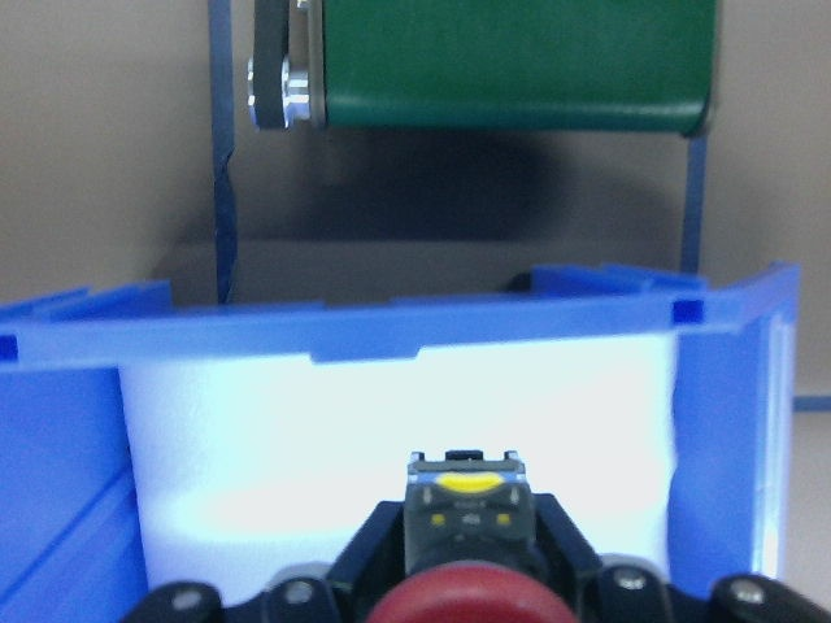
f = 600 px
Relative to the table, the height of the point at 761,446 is 7.4 centimeters.
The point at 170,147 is 0.0 centimeters above the table.
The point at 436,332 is 13.8 centimeters above the table.
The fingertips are 15.2 centimeters off the table.
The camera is 30.1 centimeters above the table.
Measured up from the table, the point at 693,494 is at 4.1 centimeters.
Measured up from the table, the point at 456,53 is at 7.3 centimeters.
